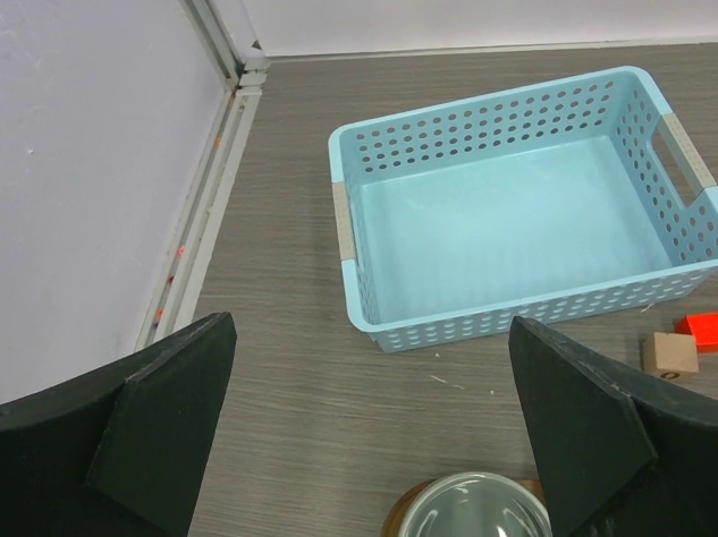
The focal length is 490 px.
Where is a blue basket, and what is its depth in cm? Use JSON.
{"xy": [514, 214], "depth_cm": 48.0}
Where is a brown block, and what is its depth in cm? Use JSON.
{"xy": [670, 361], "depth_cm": 37.0}
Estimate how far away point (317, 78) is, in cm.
62.5
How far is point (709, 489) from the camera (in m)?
0.061
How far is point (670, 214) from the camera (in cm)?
42.4
